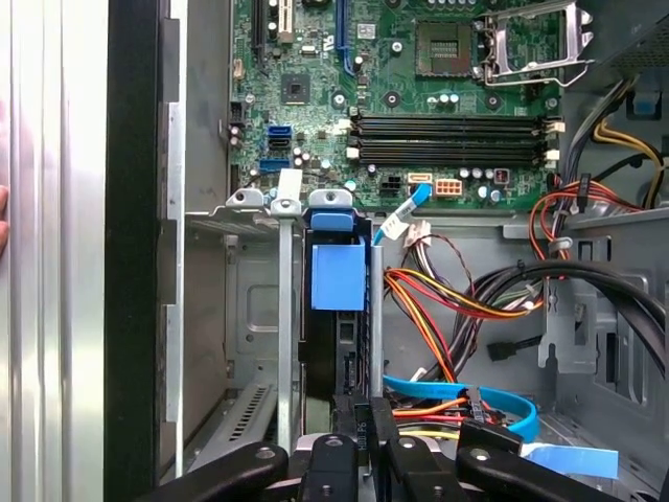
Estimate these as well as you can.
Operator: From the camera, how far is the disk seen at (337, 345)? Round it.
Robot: Approximately 7 inches.
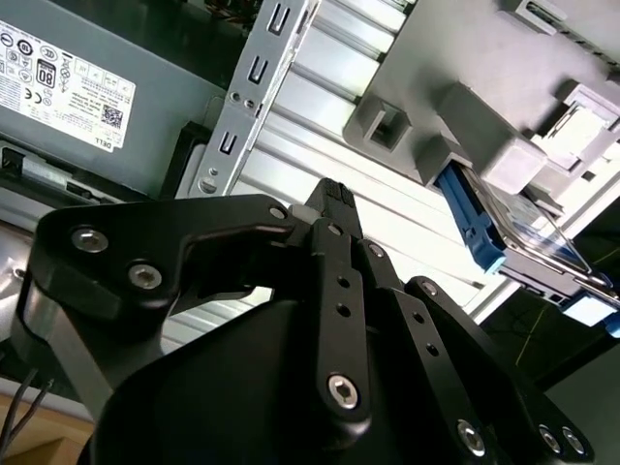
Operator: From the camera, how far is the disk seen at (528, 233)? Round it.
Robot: Approximately 10 inches.
